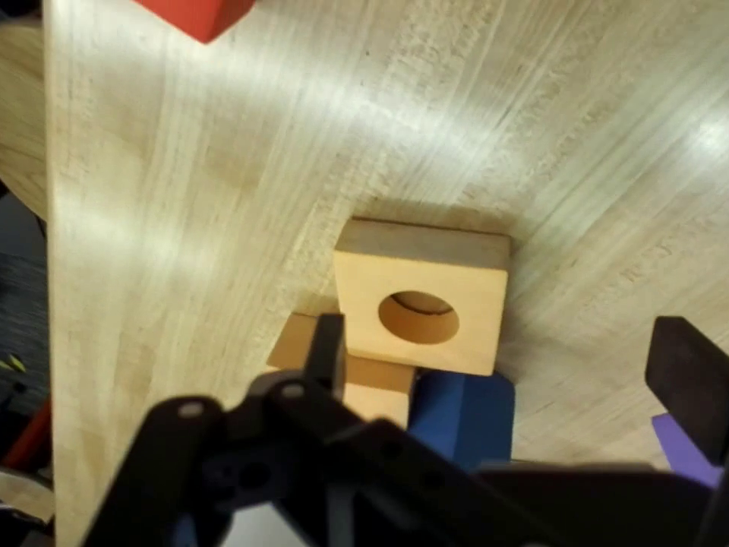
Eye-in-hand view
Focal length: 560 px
**Question:** how far is it the blue block at (468, 418) to point (571, 386)
Report lengths in mm. Roughly is fine.
**Answer:** 65

**Question:** distance from camera to point (671, 384) in mm? Roughly is fine.
**Answer:** 143

**Question:** Next, the distance between point (633, 34) and point (711, 373). Report lengths in mm. Roughly is fine.
**Answer:** 111

**Question:** Which would the camera see as farther away: the blue block at (468, 418) or point (711, 373)?
**Answer:** blue block at (468, 418)

